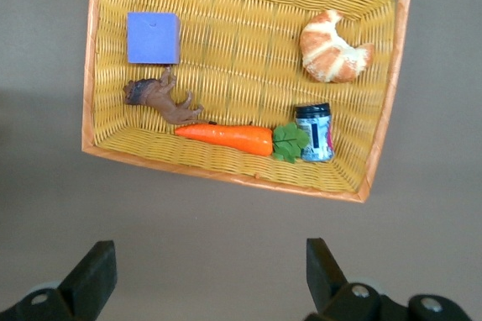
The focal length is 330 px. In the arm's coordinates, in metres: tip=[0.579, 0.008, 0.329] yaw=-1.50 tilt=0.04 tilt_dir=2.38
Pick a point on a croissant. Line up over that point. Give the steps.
Croissant: at (331, 60)
Going straight down, the gripper lands at: (230, 137)
Offset right in the picture ~ 0.132 m
Offset up in the picture ~ 0.104 m
Picture right, in the arm's axes = (cos(yaw), sin(yaw)) = (cos(-1.50), sin(-1.50)) = (0.071, -0.997)
Picture up, in the arm's axes = (-sin(yaw), cos(yaw)) = (0.997, 0.071)
Move = offset right * picture right + offset up * picture up = 0.132 * (0.071, -0.997) + 0.104 * (0.997, 0.071) = (0.113, -0.124) m
Goal = tip + move = (0.579, 0.008) + (0.113, -0.124) = (0.692, -0.116) m
Distance to move = sqrt(0.113**2 + (-0.124)**2) = 0.168 m
Already lined up (within 0.02 m)? 0.168 >= 0.02, so no
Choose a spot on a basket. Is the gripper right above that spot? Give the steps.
Basket: at (243, 4)
Going straight down, the gripper lands at: (230, 137)
Offset right in the picture ~ 0.020 m
Offset up in the picture ~ 0.185 m
Picture right, in the arm's axes = (cos(yaw), sin(yaw)) = (cos(-1.50), sin(-1.50)) = (0.071, -0.997)
Picture up, in the arm's axes = (-sin(yaw), cos(yaw)) = (0.997, 0.071)
Move = offset right * picture right + offset up * picture up = 0.020 * (0.071, -0.997) + 0.185 * (0.997, 0.071) = (0.186, -0.007) m
Goal = tip + move = (0.579, 0.008) + (0.186, -0.007) = (0.765, 0.001) m
Distance to move = sqrt(0.186**2 + (-0.007)**2) = 0.186 m
Lined up (within 0.02 m)? 0.186 >= 0.02, so no
